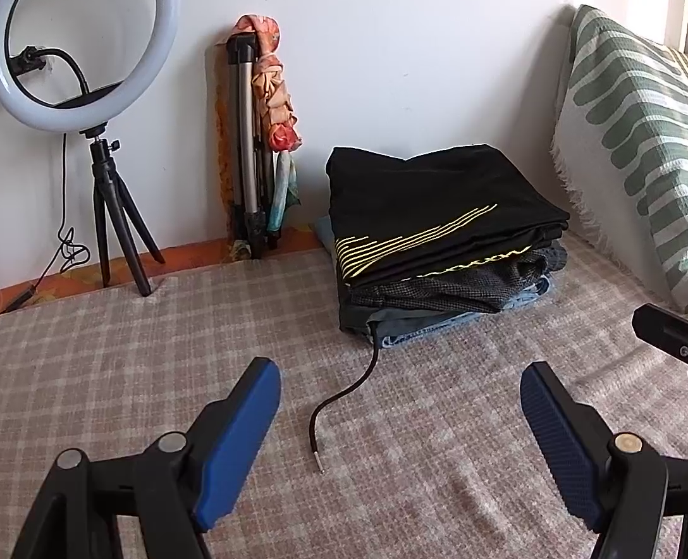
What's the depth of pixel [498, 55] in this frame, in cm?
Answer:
53.0 cm
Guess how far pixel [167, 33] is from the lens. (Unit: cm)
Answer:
33.1 cm
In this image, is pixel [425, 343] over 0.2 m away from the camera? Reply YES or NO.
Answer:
YES
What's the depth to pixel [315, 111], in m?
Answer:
0.520 m
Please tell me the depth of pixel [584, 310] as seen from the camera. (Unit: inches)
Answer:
16.9 in
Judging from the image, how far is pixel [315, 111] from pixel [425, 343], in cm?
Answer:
35.3 cm
